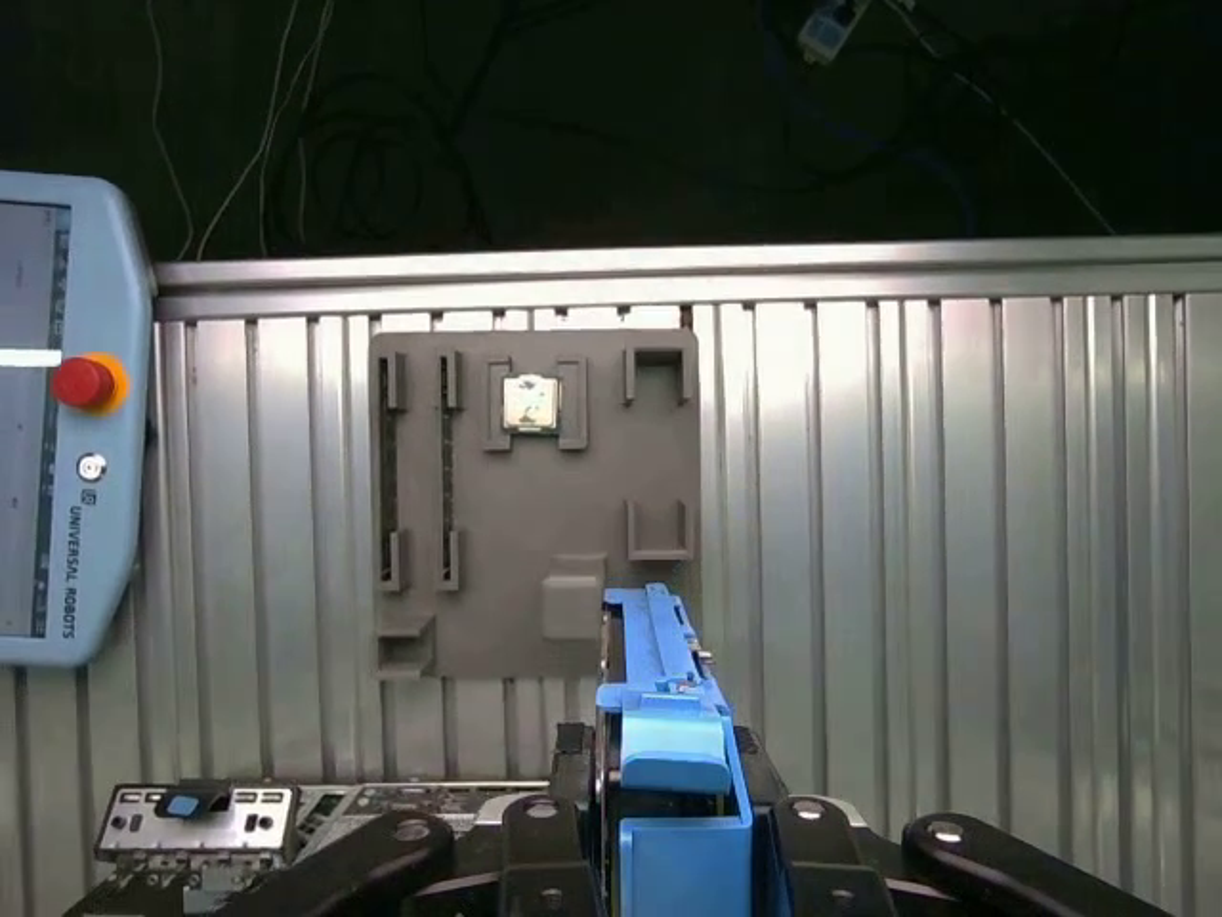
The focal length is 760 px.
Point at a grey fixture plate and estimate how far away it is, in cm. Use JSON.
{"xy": [537, 507], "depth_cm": 47.4}
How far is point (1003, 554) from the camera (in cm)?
48.5
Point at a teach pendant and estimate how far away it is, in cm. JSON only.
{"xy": [56, 421], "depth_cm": 44.8}
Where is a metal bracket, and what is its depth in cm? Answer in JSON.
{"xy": [191, 812], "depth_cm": 34.3}
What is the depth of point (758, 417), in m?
0.483
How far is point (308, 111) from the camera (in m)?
1.301
